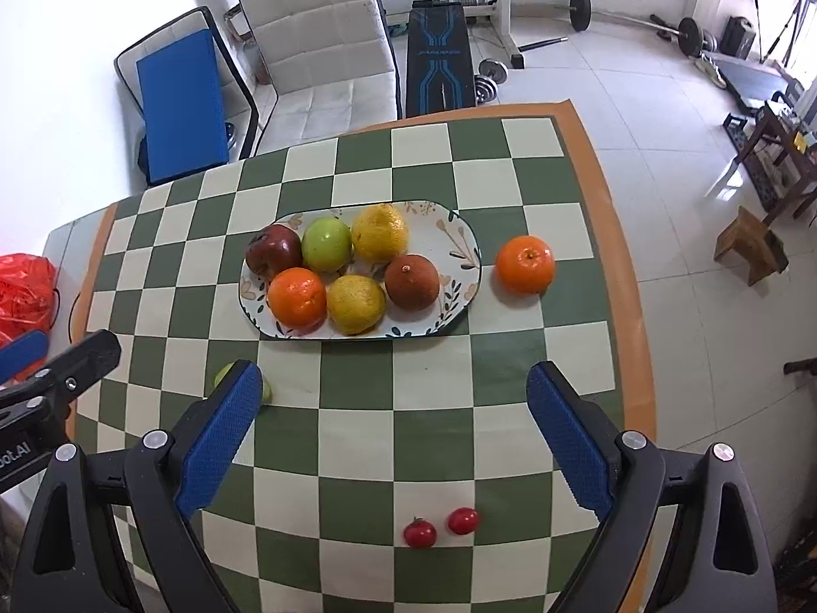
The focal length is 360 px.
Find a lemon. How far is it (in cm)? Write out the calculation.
Location: (355, 297)
Edges: (355, 275), (355, 334)
Size in pixels = 334 - 275 = 59 px
Physical size ≈ 5.7 cm
Distance from the camera = focal length · physical size / size in pixels = 360 · 5.7 / 59 = 34.8 cm
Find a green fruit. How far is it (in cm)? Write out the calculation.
Location: (326, 242)
Edges: (326, 216), (326, 271)
Size in pixels = 271 - 216 = 55 px
Physical size ≈ 5.9 cm
Distance from the camera = focal length · physical size / size in pixels = 360 · 5.9 / 55 = 38.6 cm
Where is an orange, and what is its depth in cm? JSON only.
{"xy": [526, 265], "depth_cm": 32.7}
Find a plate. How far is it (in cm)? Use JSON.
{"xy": [442, 236], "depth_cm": 39.0}
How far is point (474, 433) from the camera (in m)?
0.314
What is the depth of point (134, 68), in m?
0.824
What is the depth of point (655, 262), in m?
1.020
